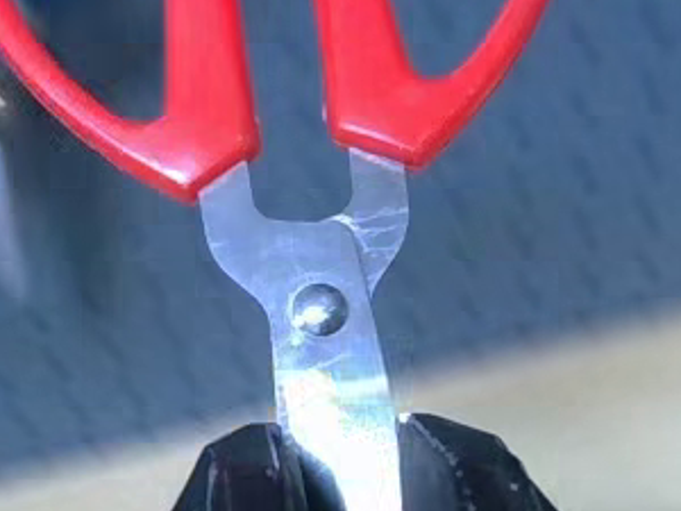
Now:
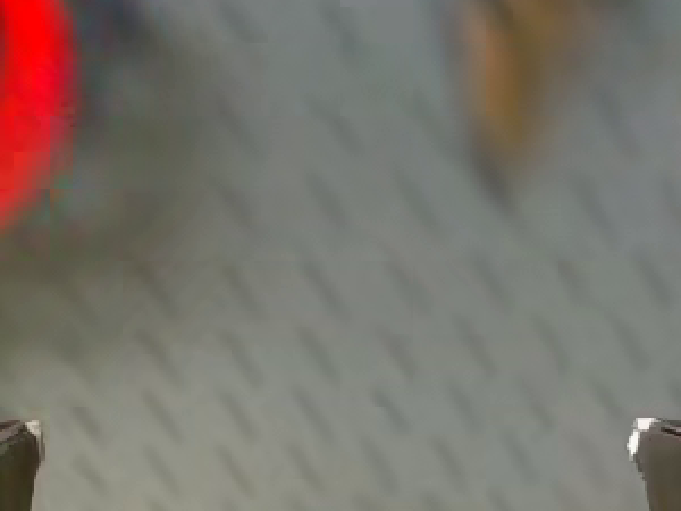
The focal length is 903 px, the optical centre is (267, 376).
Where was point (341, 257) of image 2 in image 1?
out of view
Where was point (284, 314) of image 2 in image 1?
hidden
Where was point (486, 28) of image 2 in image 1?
out of view
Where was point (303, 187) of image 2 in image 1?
out of view
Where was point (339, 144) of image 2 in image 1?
out of view
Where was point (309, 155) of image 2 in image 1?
out of view
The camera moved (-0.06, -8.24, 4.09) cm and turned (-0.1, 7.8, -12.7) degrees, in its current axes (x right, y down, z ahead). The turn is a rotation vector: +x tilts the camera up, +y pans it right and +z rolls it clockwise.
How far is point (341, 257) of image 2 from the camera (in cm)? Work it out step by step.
Match in image 1: out of view, so can't triangulate
Depth: about 23.8 cm
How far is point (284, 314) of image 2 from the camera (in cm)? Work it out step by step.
Match in image 1: hidden, so can't triangulate
Depth: about 24.9 cm
